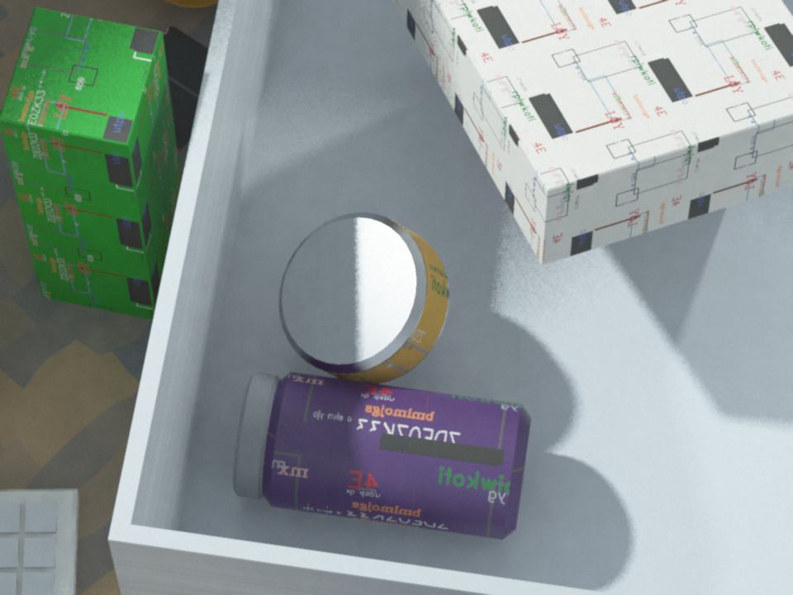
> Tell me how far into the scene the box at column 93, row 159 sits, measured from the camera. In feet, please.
4.4
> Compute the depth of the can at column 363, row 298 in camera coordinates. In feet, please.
4.6
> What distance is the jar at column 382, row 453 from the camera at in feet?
4.5
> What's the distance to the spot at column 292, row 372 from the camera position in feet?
4.7
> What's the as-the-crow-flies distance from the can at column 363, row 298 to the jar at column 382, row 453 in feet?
0.3
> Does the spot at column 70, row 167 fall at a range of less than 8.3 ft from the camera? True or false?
True.
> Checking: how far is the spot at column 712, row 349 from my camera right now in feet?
4.9
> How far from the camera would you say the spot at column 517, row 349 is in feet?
4.9
